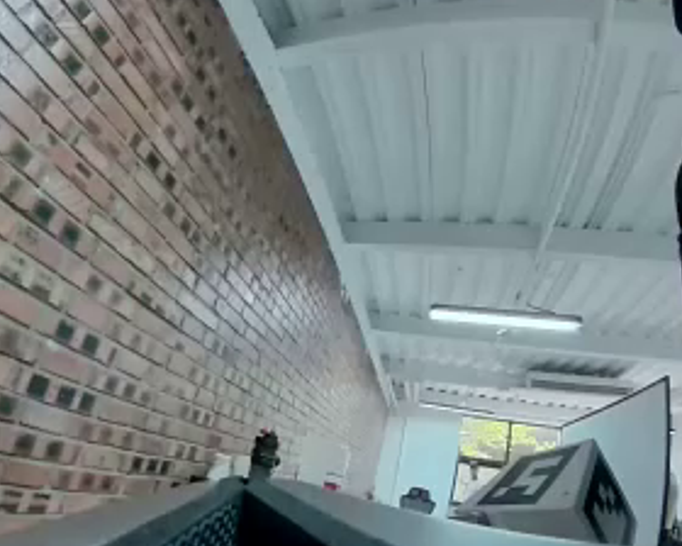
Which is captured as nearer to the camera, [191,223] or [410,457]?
[191,223]

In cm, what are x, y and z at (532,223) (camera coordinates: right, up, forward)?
(130.7, 34.3, 251.3)

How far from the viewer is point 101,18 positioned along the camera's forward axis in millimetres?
627

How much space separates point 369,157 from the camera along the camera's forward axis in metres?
2.268

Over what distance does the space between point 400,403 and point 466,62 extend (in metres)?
4.302

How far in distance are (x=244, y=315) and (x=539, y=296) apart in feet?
9.366

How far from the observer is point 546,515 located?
6.12 inches

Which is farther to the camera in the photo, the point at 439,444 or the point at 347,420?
the point at 439,444

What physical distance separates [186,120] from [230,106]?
26.7 centimetres

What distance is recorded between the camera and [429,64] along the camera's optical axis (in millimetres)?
1672

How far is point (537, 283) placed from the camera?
10.173 feet

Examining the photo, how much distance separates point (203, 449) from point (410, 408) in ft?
13.939

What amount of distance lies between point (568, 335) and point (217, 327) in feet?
12.455

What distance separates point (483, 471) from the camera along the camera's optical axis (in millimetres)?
4697

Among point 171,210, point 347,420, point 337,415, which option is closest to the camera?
point 171,210

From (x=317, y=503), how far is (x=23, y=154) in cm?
73.9

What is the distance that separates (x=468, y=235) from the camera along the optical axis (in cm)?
261.4

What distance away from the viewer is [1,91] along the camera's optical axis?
1.424 feet

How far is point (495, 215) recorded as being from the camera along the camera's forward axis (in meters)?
2.520

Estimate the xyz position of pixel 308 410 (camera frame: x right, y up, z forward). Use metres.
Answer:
(-0.175, -0.828, 2.134)

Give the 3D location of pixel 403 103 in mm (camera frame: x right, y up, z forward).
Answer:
(345, 872, 1891)

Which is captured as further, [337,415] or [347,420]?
[347,420]

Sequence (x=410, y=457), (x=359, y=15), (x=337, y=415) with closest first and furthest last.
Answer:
1. (x=359, y=15)
2. (x=337, y=415)
3. (x=410, y=457)
